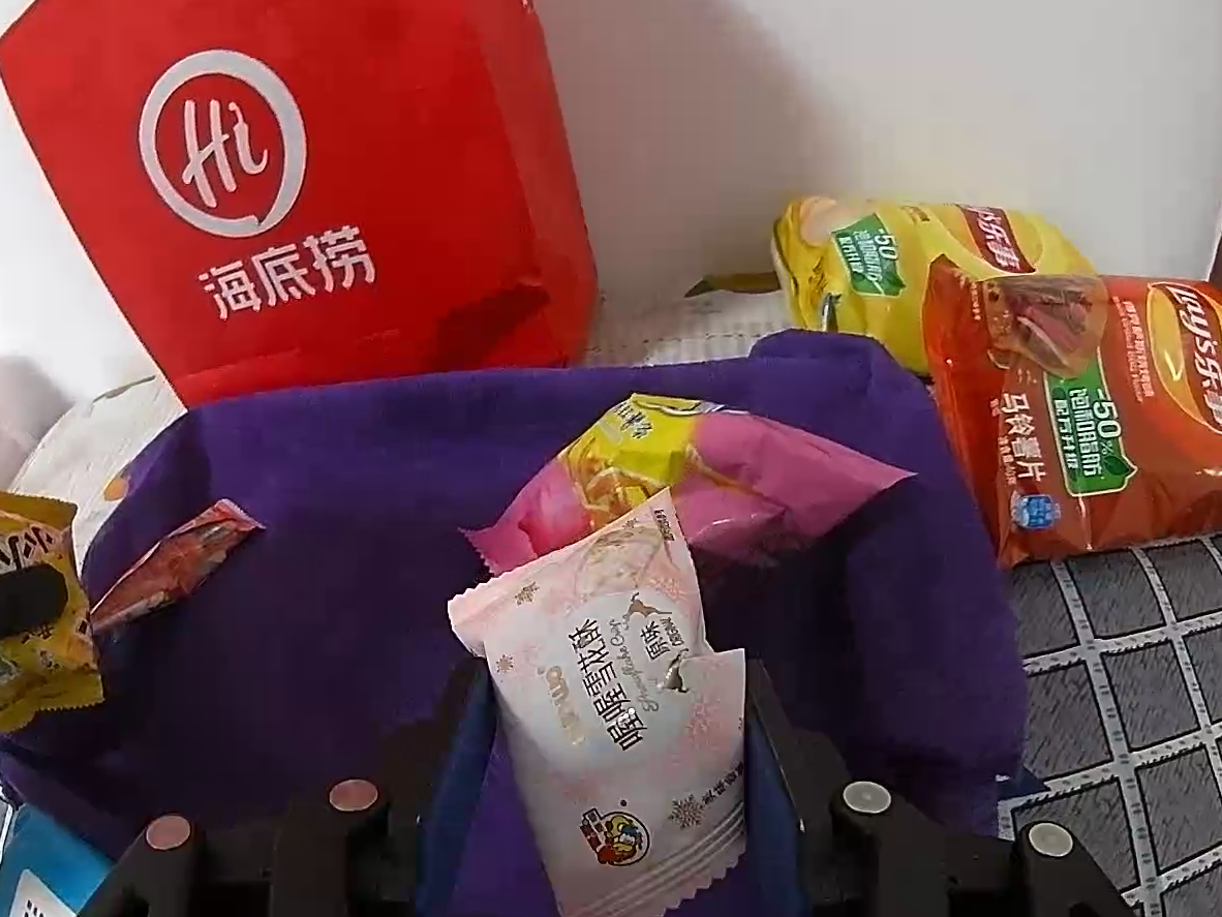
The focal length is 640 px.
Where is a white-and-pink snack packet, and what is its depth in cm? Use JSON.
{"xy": [623, 707], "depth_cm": 9.8}
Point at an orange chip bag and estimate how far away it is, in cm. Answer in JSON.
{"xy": [1105, 409], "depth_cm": 16.2}
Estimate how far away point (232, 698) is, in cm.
19.5
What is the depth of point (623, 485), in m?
0.155
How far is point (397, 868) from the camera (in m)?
0.066
